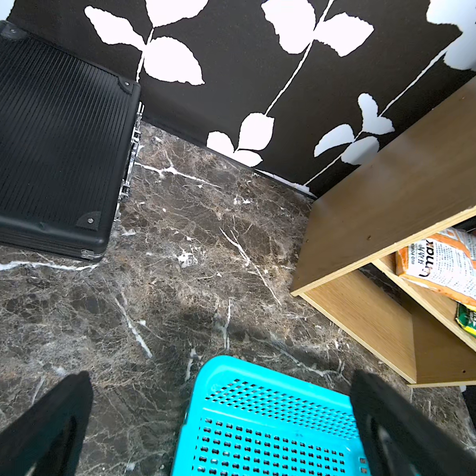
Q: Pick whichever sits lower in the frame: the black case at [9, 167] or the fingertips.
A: the fingertips
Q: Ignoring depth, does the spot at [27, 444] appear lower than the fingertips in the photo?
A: yes
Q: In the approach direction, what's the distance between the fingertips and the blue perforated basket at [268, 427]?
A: 14.8 centimeters
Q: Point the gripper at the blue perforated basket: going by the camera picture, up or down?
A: down
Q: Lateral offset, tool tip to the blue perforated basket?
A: right: 6.1 centimeters
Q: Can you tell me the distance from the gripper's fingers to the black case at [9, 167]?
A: 33.1 centimeters
